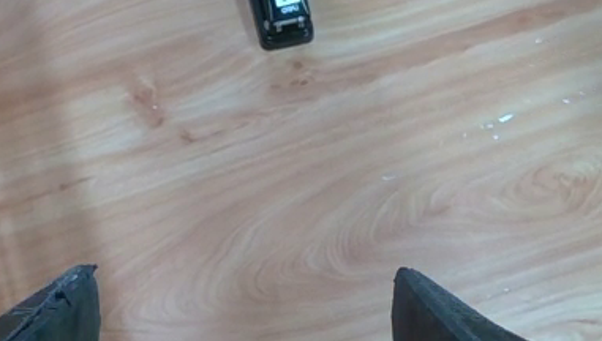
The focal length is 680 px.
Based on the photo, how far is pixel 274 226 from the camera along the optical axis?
1.262 feet

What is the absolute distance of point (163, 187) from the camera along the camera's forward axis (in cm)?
38.6

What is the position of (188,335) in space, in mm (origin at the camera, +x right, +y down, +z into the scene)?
(-62, 90, 367)

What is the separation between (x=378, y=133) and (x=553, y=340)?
0.150 metres

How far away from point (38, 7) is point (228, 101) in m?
0.131

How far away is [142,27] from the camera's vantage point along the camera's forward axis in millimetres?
409

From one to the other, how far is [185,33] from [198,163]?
81mm

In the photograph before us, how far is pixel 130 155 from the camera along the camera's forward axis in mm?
389

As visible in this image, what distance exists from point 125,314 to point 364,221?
0.143 meters

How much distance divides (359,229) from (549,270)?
10.8 cm

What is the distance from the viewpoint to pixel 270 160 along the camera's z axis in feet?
1.293

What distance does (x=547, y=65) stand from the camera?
0.420 m

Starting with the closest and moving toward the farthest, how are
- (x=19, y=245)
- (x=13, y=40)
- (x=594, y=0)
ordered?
(x=19, y=245) < (x=13, y=40) < (x=594, y=0)

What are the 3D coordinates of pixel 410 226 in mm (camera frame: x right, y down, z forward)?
(61, 32, 390)

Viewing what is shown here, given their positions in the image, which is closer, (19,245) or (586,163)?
(19,245)

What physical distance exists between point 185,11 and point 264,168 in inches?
4.27

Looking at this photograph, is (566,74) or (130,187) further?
(566,74)

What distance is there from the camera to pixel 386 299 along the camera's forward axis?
14.93 inches

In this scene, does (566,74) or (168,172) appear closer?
(168,172)

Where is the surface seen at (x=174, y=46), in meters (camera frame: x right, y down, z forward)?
(-0.076, -0.074, 0.407)

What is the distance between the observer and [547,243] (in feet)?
1.289

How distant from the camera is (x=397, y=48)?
0.416 meters

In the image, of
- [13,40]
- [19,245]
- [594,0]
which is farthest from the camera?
[594,0]
